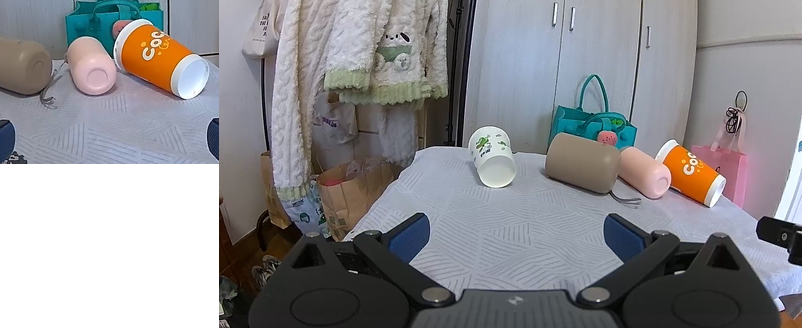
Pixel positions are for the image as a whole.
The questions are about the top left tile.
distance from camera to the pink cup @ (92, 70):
0.383 m.
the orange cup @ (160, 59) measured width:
0.068 m.
